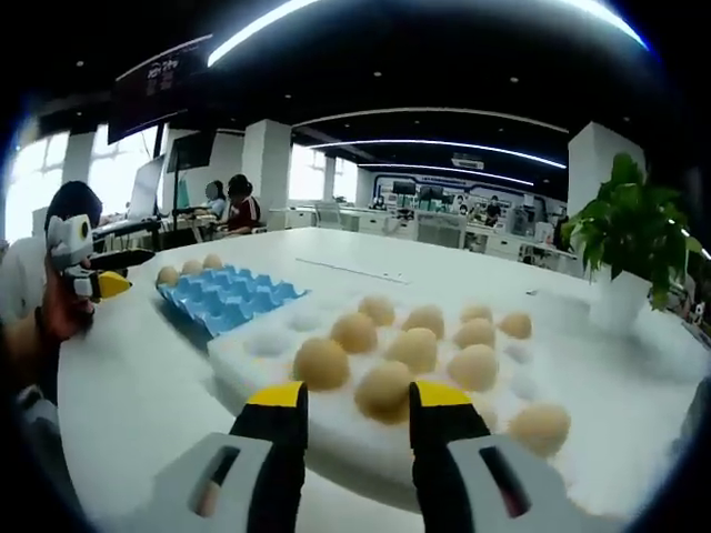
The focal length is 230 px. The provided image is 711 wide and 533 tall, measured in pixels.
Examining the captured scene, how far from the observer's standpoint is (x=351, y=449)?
104 mm

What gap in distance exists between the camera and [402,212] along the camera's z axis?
109.04 inches

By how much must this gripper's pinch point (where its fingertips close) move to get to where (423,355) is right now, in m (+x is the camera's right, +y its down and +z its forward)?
(0.037, 0.005, 0.035)

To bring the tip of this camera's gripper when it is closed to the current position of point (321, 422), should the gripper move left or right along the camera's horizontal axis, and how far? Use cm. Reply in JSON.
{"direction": "left", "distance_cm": 3.3}

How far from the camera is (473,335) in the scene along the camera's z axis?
0.619 ft

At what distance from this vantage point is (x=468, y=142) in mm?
4015

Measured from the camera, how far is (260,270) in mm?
484

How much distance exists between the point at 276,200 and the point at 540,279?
4.663 metres

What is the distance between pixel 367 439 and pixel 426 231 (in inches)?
78.54

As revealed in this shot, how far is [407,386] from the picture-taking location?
123mm

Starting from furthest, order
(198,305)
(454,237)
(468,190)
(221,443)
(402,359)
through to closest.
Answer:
(468,190)
(454,237)
(198,305)
(402,359)
(221,443)

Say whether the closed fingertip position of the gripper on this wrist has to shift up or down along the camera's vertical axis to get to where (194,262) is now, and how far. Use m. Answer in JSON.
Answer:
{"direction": "up", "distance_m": 0.077}

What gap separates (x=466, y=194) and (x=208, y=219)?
5.737 meters

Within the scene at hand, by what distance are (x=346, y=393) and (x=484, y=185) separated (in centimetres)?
653.8

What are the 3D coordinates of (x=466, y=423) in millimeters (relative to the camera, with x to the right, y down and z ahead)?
(39, 55, 67)

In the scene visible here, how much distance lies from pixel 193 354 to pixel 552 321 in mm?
538

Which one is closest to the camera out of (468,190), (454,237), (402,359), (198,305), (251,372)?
(251,372)

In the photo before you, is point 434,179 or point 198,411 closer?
point 198,411

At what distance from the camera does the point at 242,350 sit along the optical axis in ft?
0.542

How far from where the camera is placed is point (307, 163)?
5.575 meters

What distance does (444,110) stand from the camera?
113.61 inches

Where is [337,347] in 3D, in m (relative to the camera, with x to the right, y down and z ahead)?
(-0.015, 0.050, 0.158)

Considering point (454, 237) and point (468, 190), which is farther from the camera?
point (468, 190)

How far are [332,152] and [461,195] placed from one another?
3.590 metres

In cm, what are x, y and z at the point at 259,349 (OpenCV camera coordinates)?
(-8.0, 6.0, 17.0)

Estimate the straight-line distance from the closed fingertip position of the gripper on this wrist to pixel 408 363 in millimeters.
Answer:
45

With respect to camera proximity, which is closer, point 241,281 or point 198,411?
point 198,411
